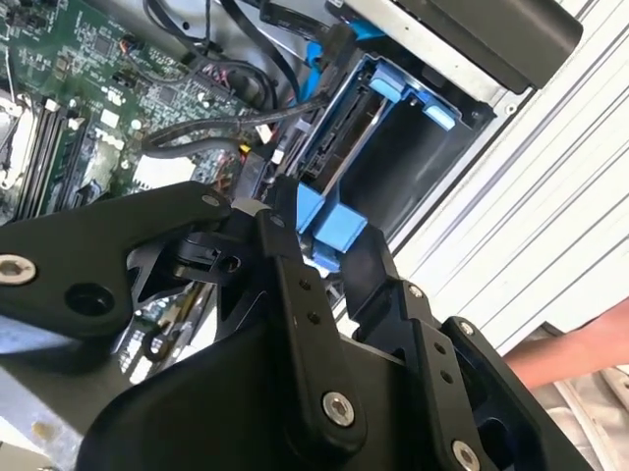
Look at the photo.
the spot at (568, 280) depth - 415 millimeters
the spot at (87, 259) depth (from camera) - 71 millimeters
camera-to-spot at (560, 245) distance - 393 millimeters
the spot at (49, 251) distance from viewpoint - 69 millimeters
